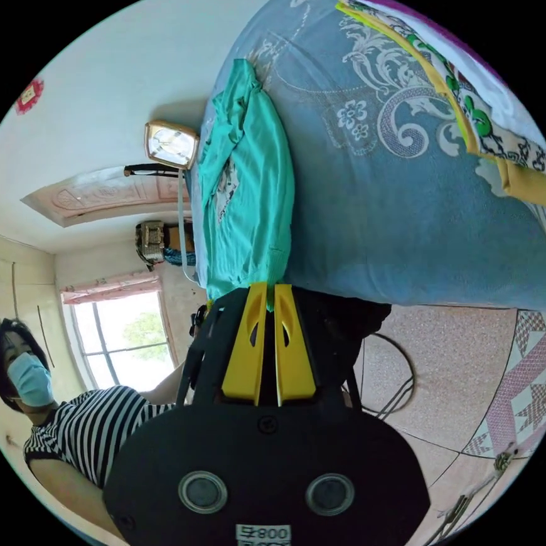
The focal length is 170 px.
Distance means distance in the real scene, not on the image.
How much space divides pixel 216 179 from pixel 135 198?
74.88 inches

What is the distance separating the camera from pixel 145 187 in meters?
1.50

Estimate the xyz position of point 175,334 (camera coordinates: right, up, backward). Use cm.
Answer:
(-189.5, -115.5, -294.6)

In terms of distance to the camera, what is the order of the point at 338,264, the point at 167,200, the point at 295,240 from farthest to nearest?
the point at 167,200
the point at 295,240
the point at 338,264

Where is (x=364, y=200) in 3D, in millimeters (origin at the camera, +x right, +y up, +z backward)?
(84, 67, -142)

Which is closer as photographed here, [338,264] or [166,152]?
[338,264]

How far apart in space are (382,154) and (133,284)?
3556 millimetres

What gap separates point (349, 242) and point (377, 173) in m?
0.07

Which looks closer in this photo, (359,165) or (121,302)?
(359,165)

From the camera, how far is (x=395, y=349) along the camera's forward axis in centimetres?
58.7

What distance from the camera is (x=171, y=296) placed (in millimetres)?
2943

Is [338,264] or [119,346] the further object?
[119,346]

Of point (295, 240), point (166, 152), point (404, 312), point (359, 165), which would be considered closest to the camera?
point (359, 165)

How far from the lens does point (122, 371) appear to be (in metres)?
2.43

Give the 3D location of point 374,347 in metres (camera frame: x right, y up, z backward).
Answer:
(0.473, -0.331, -0.682)

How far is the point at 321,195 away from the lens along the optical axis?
0.19 metres

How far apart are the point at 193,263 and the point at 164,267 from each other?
57.6cm

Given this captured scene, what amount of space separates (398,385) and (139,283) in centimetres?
360.9

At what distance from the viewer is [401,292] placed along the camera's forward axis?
13.1cm

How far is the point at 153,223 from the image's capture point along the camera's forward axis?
6.972 feet

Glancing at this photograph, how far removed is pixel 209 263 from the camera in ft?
2.33

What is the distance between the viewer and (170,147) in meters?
0.90

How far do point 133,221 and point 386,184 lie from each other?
290.2 centimetres
